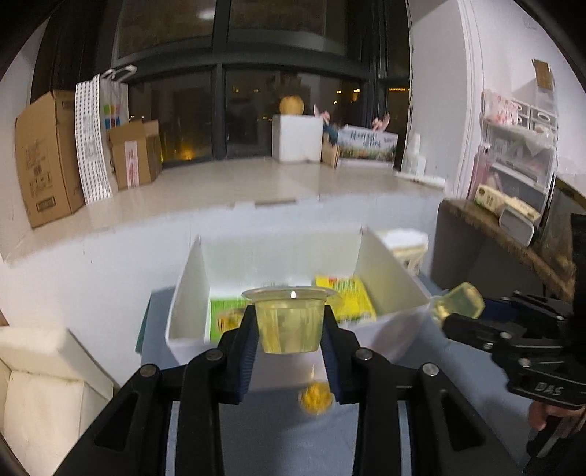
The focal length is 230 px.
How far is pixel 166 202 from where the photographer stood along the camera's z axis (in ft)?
1.445

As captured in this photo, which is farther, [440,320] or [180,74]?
[180,74]

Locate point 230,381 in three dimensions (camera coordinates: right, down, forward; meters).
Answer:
(-0.021, 0.046, 0.070)

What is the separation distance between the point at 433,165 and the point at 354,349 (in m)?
0.867

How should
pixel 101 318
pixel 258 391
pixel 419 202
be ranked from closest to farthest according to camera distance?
1. pixel 258 391
2. pixel 101 318
3. pixel 419 202

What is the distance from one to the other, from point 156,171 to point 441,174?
1.024m

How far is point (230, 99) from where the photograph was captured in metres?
0.736

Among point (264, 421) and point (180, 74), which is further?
point (180, 74)

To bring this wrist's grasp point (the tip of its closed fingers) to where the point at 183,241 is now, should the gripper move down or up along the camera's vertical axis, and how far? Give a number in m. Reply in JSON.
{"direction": "up", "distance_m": 0.059}

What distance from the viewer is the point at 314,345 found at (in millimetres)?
103

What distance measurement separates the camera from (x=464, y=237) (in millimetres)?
800

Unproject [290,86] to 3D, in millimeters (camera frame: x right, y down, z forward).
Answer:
(7, -714, 775)

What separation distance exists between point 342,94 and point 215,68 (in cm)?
58.7

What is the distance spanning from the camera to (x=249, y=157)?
87.6cm

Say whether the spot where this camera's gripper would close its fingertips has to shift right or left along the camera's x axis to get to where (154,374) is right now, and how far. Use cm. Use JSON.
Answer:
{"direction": "left", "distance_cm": 5.0}

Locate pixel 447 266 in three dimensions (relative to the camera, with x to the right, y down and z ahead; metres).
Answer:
(0.735, 0.059, 0.860)

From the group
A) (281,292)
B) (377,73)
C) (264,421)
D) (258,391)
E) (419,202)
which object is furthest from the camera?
(377,73)

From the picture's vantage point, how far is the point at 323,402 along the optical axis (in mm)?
227

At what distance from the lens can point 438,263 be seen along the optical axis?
0.806 meters

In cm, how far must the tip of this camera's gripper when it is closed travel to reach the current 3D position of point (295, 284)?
28.9

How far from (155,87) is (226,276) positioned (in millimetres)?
841

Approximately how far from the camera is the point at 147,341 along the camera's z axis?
29.2cm

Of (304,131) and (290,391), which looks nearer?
(290,391)

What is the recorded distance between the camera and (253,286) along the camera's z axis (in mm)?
405

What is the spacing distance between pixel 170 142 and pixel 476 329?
3.323ft

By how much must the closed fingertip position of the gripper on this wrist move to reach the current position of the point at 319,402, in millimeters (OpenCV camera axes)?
(37, 144, 96)

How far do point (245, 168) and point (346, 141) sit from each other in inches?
14.71
